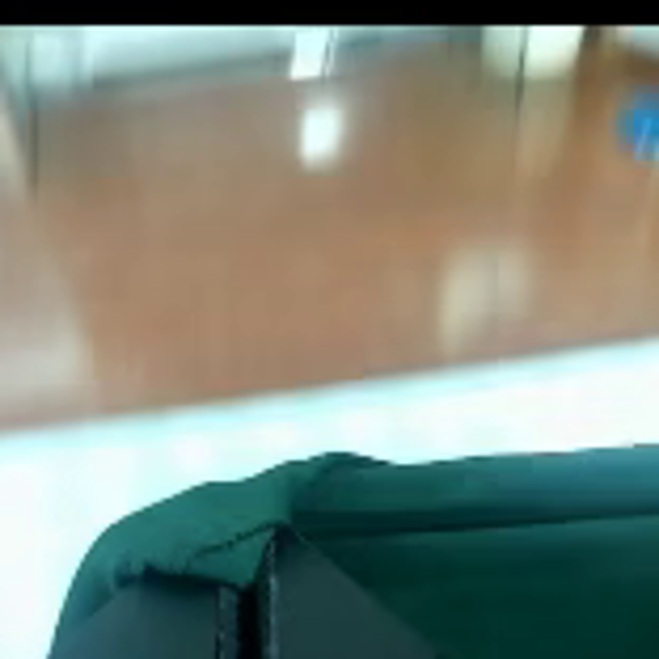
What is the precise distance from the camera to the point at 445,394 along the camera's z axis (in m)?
0.95

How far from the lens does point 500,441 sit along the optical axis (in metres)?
0.91

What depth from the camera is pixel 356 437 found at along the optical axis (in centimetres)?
91.7

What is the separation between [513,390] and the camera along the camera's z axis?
95.0 cm

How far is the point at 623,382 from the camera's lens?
0.95 meters

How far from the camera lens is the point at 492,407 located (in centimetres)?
93.5

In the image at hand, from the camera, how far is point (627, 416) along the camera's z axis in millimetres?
918

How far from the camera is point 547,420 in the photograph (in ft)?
3.02
